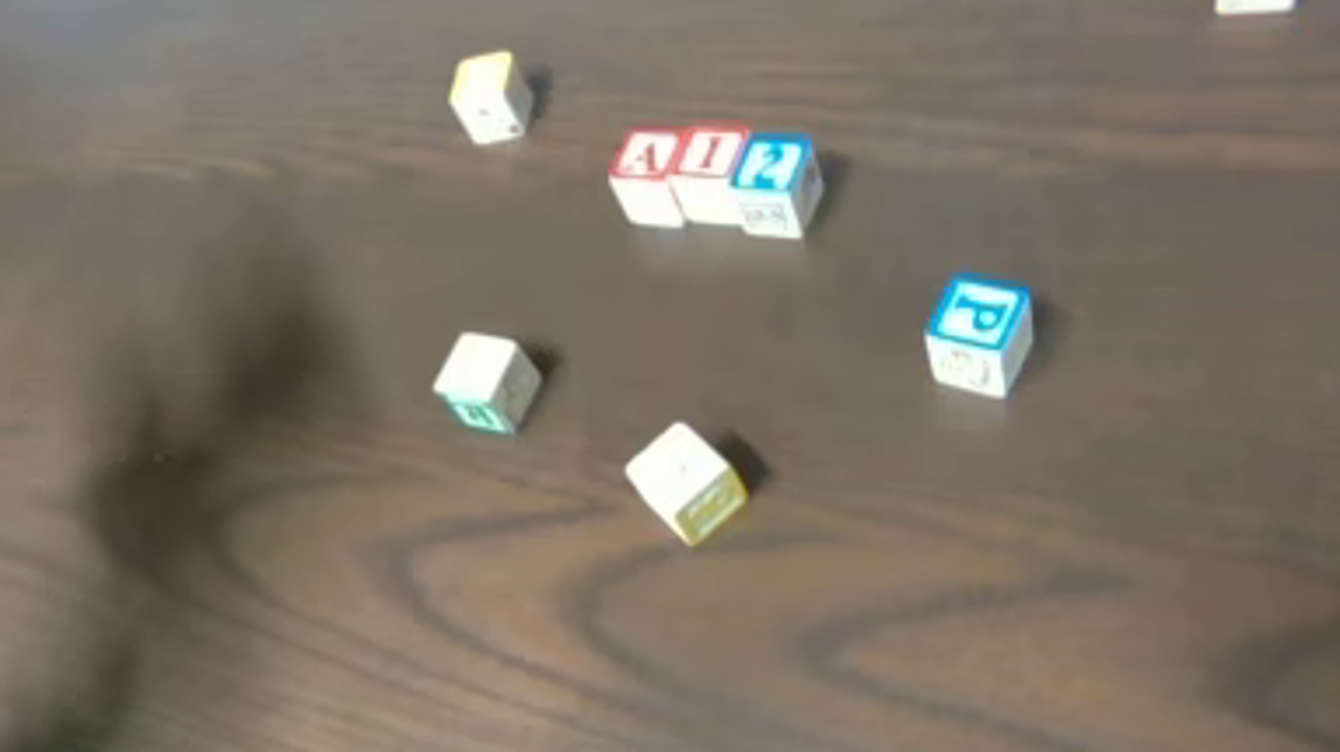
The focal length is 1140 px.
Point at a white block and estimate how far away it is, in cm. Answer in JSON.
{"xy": [484, 382], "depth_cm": 48.8}
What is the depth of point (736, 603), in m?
0.433
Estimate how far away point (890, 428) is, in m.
0.444
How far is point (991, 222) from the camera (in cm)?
47.0
